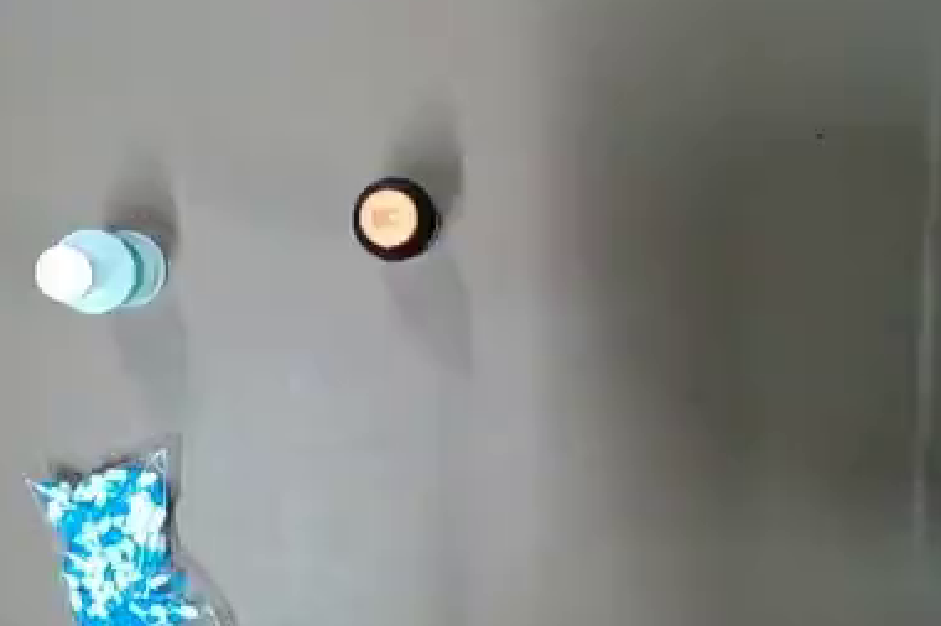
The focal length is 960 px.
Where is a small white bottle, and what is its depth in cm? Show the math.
Location: (97, 273)
Edges: (101, 231), (101, 313)
Span in the image = 313 - 231 = 82 px
Actual span ≈ 4.4 cm
Distance = focal length * actual span / span in the image = 960 * 4.4 / 82 = 51.5 cm
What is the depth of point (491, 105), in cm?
57.0
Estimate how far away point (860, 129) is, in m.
0.567
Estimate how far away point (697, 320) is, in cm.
58.3
